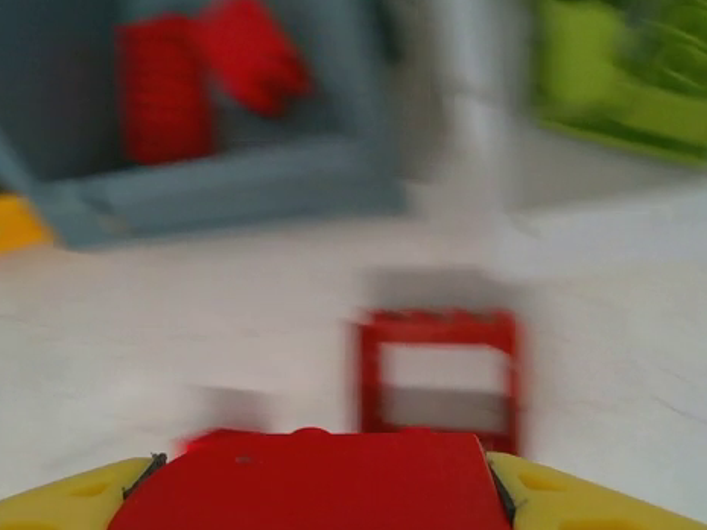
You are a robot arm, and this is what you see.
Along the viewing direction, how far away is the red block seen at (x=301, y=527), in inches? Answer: 2.7 in.
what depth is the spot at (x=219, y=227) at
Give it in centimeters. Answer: 23.4 cm.
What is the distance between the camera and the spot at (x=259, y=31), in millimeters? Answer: 243 mm.
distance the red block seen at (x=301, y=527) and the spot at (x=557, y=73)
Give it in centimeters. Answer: 17.8 cm.
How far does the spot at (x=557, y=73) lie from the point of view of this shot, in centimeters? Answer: 20.2 cm.
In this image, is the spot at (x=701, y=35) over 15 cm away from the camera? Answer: Yes.
